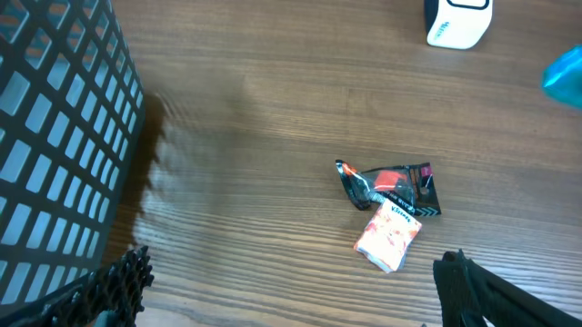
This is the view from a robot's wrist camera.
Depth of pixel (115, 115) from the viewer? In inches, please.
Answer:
I'd estimate 12 in.
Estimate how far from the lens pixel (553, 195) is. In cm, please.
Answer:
The depth is 42 cm.
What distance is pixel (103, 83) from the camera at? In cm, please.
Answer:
28 cm.
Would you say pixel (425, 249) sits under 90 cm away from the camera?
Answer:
Yes
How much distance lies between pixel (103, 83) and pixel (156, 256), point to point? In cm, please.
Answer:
About 20 cm, straight-line.
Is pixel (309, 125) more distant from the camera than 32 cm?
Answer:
Yes
